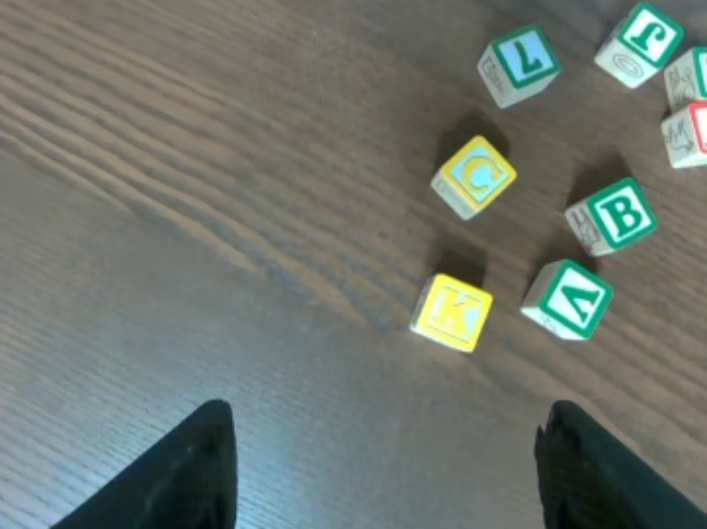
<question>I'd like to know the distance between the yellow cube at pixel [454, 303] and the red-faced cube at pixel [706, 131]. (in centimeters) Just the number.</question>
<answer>16.7</answer>
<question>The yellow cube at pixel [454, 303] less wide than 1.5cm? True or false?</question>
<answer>false</answer>
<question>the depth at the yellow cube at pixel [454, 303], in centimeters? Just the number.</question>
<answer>30.9</answer>
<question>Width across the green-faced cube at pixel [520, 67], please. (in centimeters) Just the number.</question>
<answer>3.9</answer>
